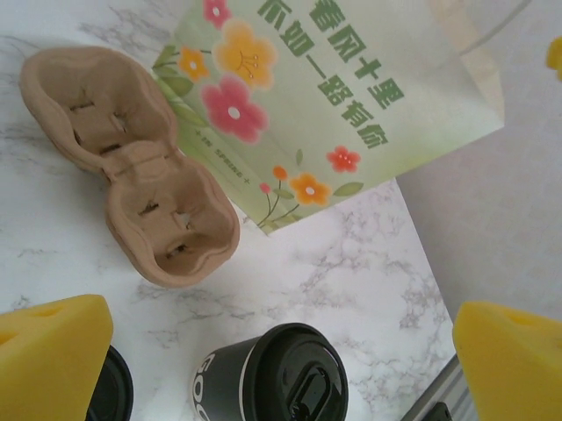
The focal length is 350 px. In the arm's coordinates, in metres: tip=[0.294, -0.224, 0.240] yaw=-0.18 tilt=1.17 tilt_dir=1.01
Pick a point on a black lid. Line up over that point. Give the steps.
Black lid: at (118, 388)
Going straight down, the gripper lands at: (75, 363)
Offset right in the picture ≈ 0.019 m
Offset up in the picture ≈ -0.016 m
Picture right, in the arm's axes = (cos(yaw), sin(yaw)) = (cos(-0.18), sin(-0.18)) = (0.984, -0.179)
Picture up, in the arm's axes = (-sin(yaw), cos(yaw)) = (0.179, 0.984)
Move = offset right × picture right + offset up × picture up = 0.019 × (0.984, -0.179) + (-0.016) × (0.179, 0.984) = (0.016, -0.019) m
New position = tip + move = (0.294, -0.224) + (0.016, -0.019) = (0.310, -0.243) m
Length of the move = √(0.016² + (-0.019)²) = 0.025 m
Lined up before the move (within 0.02 m)? 0.025 ≥ 0.02, so no
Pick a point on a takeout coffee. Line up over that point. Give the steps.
Takeout coffee: at (279, 380)
Going straight down, the gripper lands at: (75, 363)
Offset right in the picture ≈ 0.091 m
Offset up in the picture ≈ -0.010 m
Picture right, in the arm's axes = (cos(yaw), sin(yaw)) = (cos(-0.18), sin(-0.18)) = (0.984, -0.179)
Picture up, in the arm's axes = (-sin(yaw), cos(yaw)) = (0.179, 0.984)
Move = offset right × picture right + offset up × picture up = 0.091 × (0.984, -0.179) + (-0.010) × (0.179, 0.984) = (0.088, -0.026) m
New position = tip + move = (0.294, -0.224) + (0.088, -0.026) = (0.382, -0.250) m
Length of the move = √(0.088² + (-0.026)²) = 0.092 m
Lined up before the move (within 0.02 m)? 0.092 ≥ 0.02, so no
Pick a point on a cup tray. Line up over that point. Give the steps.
Cup tray: at (132, 167)
Going straight down, the gripper lands at: (75, 363)
Offset right in the picture ≈ -0.009 m (measured parallel to the ground, though from here the point appears right of the landing spot)
Offset up in the picture ≈ 0.139 m
Picture right, in the arm's axes = (cos(yaw), sin(yaw)) = (cos(-0.18), sin(-0.18)) = (0.984, -0.179)
Picture up, in the arm's axes = (-sin(yaw), cos(yaw)) = (0.179, 0.984)
Move = offset right × picture right + offset up × picture up = -0.009 × (0.984, -0.179) + 0.139 × (0.179, 0.984) = (0.016, 0.138) m
New position = tip + move = (0.294, -0.224) + (0.016, 0.138) = (0.310, -0.086) m
Length of the move = √(0.016² + 0.138²) = 0.139 m
Lined up before the move (within 0.02 m)? 0.139 ≥ 0.02, so no
